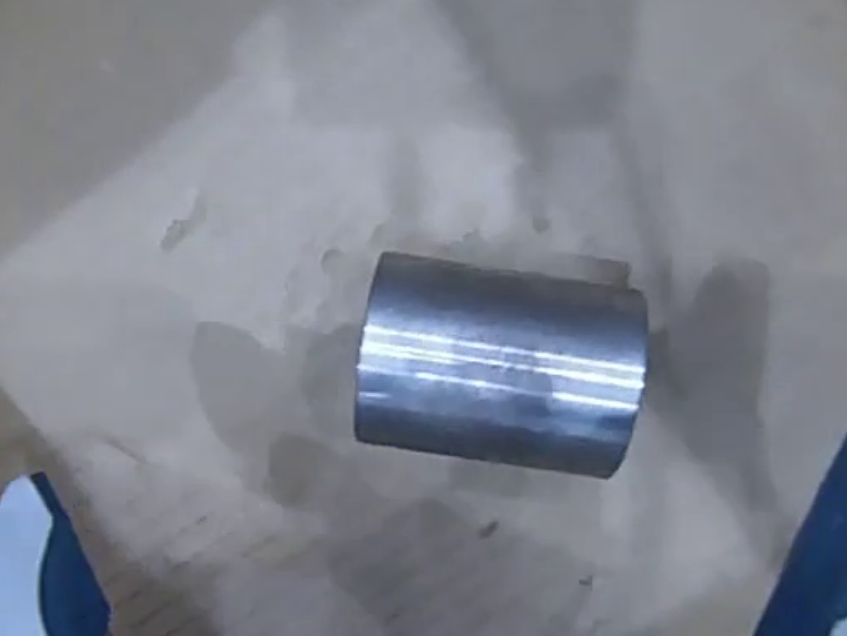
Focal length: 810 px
**Question:** How long is it, the short metal cylinder? Report lengths in centimeters.
**Answer:** 4.7 cm.

**Question:** The short metal cylinder width? Report lengths in centimeters.
**Answer:** 3.3 cm.

**Question:** Please report the distance between the lens and the short metal cylinder. Report lengths in centimeters.
**Answer:** 13.1 cm.

